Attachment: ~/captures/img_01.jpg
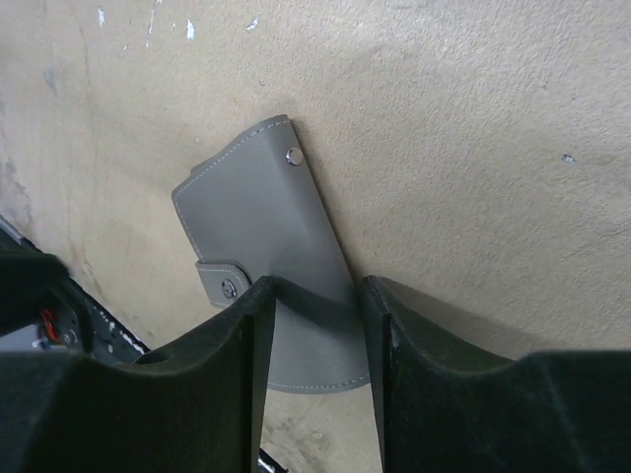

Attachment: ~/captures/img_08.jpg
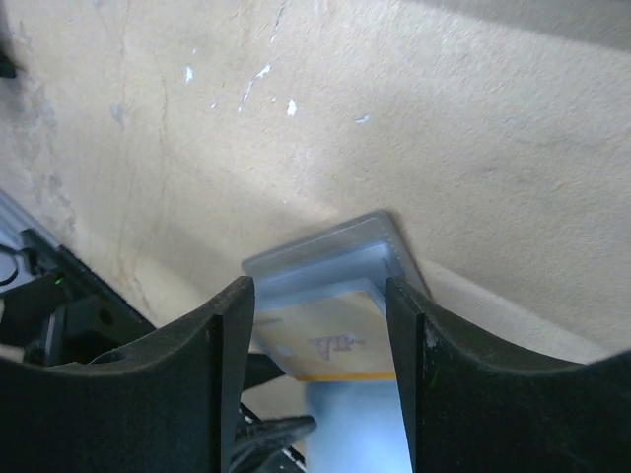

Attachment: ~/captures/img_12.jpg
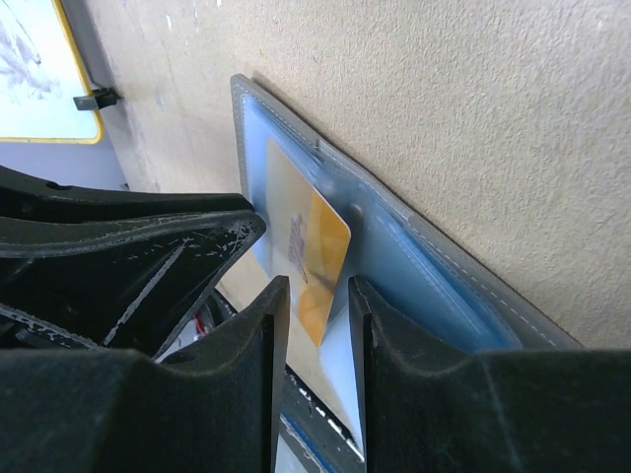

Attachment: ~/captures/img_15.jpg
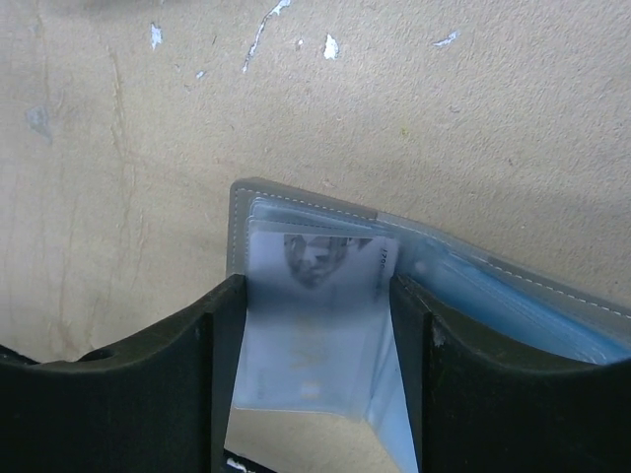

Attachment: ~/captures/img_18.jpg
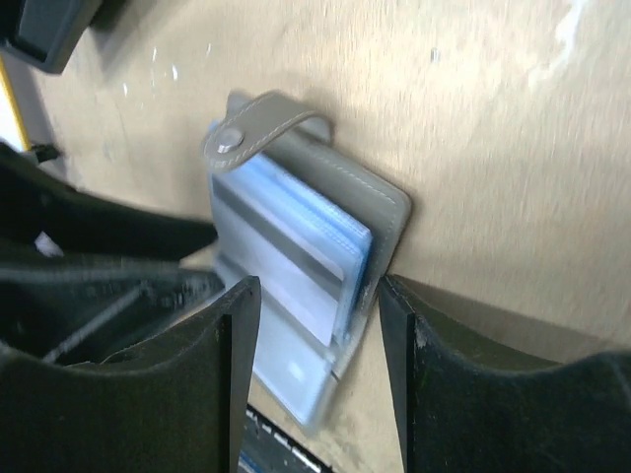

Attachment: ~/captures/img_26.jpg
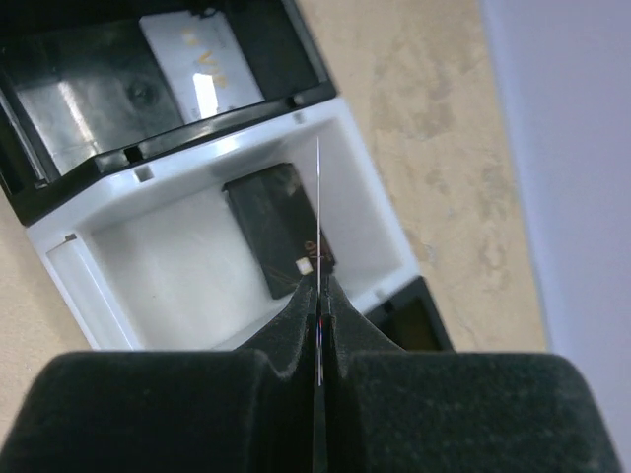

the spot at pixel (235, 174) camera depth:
25.7 centimeters
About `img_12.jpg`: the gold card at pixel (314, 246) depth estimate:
15.0 centimeters
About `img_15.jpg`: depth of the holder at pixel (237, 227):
16.9 centimeters
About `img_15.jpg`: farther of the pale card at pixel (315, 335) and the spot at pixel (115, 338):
The spot at pixel (115, 338)
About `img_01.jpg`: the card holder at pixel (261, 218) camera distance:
15.1 centimeters
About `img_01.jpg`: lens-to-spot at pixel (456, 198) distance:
12.1 centimeters
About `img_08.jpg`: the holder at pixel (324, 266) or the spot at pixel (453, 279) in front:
The spot at pixel (453, 279)
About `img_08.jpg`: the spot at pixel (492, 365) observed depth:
6.5 centimeters
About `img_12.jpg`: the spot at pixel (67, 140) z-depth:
42.7 centimeters
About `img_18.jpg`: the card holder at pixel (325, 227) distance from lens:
14.3 centimeters
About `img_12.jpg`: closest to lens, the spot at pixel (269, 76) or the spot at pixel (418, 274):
The spot at pixel (418, 274)
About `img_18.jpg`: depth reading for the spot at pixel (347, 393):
19.7 centimeters
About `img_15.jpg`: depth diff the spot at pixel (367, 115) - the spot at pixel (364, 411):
-4.3 centimeters
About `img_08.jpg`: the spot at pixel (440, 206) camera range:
15.2 centimeters
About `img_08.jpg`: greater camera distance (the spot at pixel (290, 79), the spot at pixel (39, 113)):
The spot at pixel (39, 113)
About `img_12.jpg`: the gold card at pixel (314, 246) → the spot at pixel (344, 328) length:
4.3 centimeters
